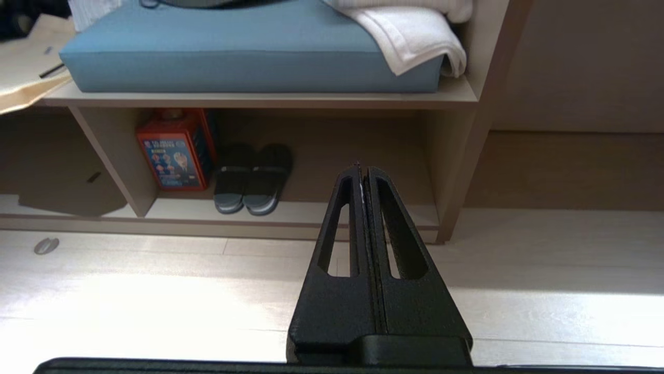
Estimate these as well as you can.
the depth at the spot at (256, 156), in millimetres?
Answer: That's 1021 millimetres.
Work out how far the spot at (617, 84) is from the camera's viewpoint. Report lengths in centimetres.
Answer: About 110.5 centimetres from the camera.
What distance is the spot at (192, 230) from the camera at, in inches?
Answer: 36.2 inches from the camera.
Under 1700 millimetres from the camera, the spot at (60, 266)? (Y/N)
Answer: Y.
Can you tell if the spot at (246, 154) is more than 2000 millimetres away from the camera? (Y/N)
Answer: N.
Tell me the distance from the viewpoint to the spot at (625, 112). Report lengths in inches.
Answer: I'd estimate 45.9 inches.
